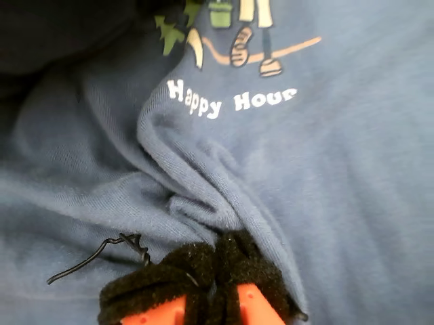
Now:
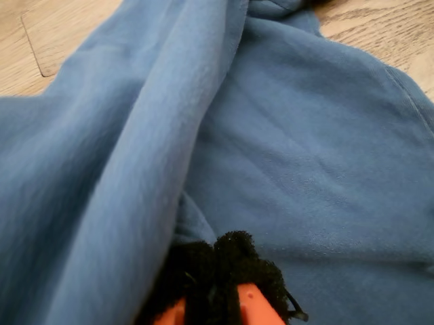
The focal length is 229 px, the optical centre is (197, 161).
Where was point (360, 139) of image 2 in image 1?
out of view
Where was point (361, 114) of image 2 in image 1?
out of view
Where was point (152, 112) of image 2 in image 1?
out of view
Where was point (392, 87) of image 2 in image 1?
out of view
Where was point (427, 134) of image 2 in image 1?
out of view
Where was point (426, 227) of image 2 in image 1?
out of view
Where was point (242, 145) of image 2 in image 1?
out of view
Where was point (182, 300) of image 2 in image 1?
on the gripper
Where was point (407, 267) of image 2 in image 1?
out of view
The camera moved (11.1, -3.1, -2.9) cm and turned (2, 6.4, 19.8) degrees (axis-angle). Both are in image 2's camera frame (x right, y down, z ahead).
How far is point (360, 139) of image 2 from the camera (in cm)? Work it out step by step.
Same point in image 1: out of view, so can't triangulate
Depth by eye: about 11.5 cm
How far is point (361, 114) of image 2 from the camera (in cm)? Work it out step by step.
Same point in image 1: out of view, so can't triangulate
Depth by eye: about 11.6 cm
